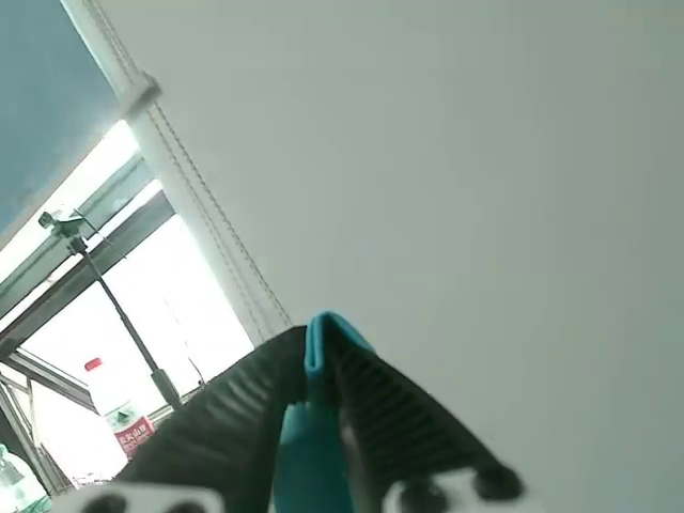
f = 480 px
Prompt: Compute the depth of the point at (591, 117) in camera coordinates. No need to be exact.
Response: 50 centimetres

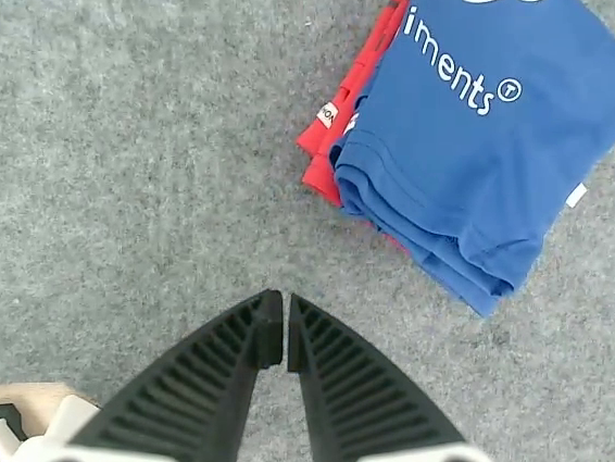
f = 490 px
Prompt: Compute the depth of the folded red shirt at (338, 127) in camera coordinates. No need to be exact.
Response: 25 centimetres

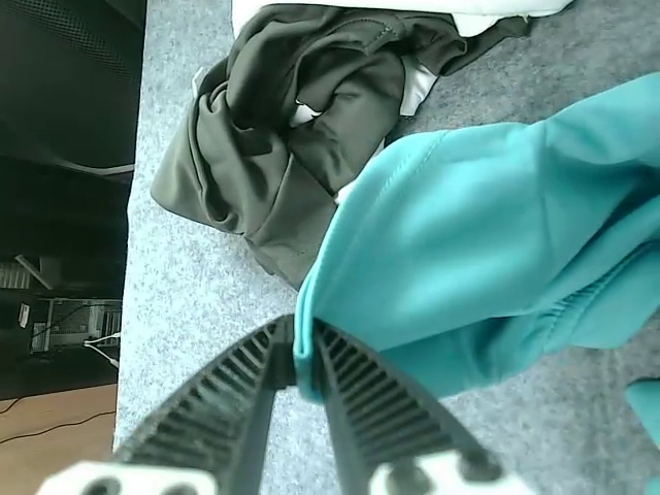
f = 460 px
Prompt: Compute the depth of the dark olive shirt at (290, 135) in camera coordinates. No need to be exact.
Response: 30 centimetres

